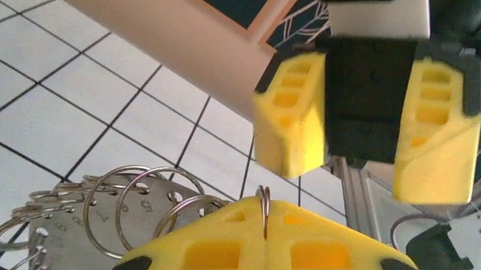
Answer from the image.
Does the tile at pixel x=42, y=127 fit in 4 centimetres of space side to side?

Nope.

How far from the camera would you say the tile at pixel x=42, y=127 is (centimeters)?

40.7 centimetres.

